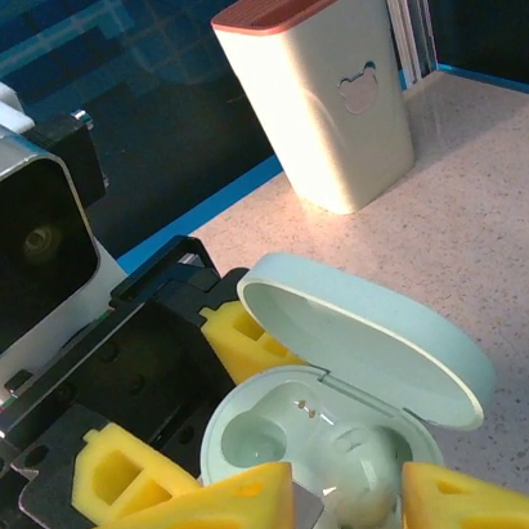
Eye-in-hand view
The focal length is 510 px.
What distance is the charging case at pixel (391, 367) from the robot's fingertips? In centimetres, please. Use a full sentence.
=> The distance from the fingertips to the charging case is 3.1 centimeters.
